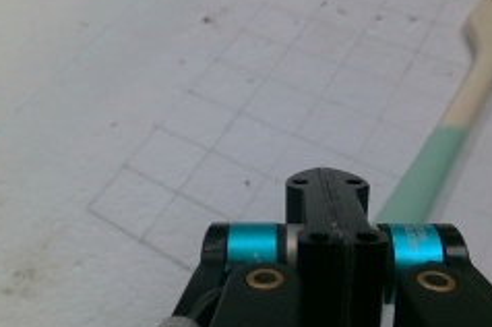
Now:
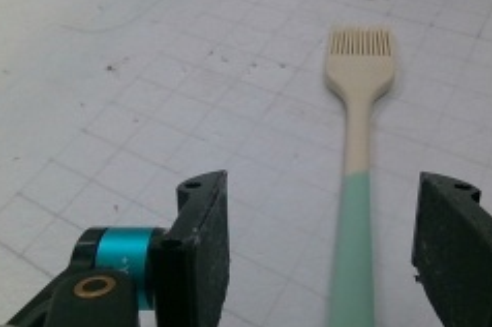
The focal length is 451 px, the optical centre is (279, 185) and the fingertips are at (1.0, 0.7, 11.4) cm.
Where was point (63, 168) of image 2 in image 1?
[173, 136]
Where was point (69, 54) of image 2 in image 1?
[155, 4]
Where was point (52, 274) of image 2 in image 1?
[184, 263]
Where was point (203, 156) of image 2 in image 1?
[341, 123]
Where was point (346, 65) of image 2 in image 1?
out of view
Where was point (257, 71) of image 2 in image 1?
[384, 25]
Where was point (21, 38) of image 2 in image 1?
out of view
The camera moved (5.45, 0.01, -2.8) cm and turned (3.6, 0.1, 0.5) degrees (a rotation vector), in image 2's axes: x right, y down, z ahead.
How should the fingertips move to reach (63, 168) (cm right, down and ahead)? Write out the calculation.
In image 1: (173, 136)
Lens distortion: small
Corrected for the turn = (173, 136) rotated by (-3.6, -0.1, -0.5) degrees = (172, 165)
Disparity in x = 172 - 63 = 109 px
Pixels from centre = 172 - 279 = -107 px
Depth = (focal length * move right - pixels from centre * move ahead) / disparity = (451 * 5.45 - (-107) * (-2.8)) / 109 = (2457.95 - 299.6) / 109 = 2158.35 / 109 = 19.8 cm
Right of the camera = (x - centre x) * depth / focal length = (63 - 279) * 19.8 / 451 = -9.5 cm
Down from the camera = (y - centre y) * depth / focal length = (168 - 185) * 19.8 / 451 = -0.7 cm
From the fingertips = (right, down, depth) - fingertips = (-9.5, -0.7, 19.8) - (1.0, 0.7, 11.4) = (-10.5, -1.4, 8.4) cm
Between the fingers? no
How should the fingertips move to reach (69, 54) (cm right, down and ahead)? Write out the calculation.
In image 1: (155, 4)
Lens distortion: small
Corrected for the turn = (155, 4) rotated by (-3.6, -0.1, -0.5) degrees = (156, 37)
Disparity in x = 156 - 69 = 87 px
Pixels from centre = 156 - 279 = -123 px
Depth = (focal length * move right - pixels from centre * move ahead) / disparity = (451 * 5.45 - (-123) * (-2.8)) / 87 = (2457.95 - 344.4) / 87 = 2113.55 / 87 = 24.3 cm
Right of the camera = (x - centre x) * depth / focal length = (69 - 279) * 24.3 / 451 = -11.3 cm
Down from the camera = (y - centre y) * depth / focal length = (54 - 185) * 24.3 / 451 = -7.1 cm
From the fingertips = (right, down, depth) - fingertips = (-11.3, -7.1, 24.3) - (1.0, 0.7, 11.4) = (-12.3, -7.8, 12.9) cm
Between the fingers? no
